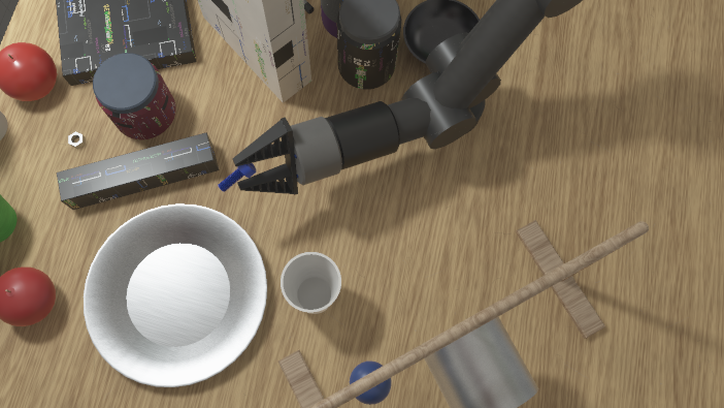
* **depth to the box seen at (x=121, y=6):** 94.1 cm.
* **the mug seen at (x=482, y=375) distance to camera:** 64.8 cm.
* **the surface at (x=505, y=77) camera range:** 95.5 cm.
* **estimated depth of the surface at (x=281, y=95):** 91.3 cm.
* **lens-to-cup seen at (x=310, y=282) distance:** 85.5 cm.
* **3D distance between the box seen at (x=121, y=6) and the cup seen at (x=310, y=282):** 49.0 cm.
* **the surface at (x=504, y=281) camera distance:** 86.6 cm.
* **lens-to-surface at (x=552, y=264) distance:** 86.2 cm.
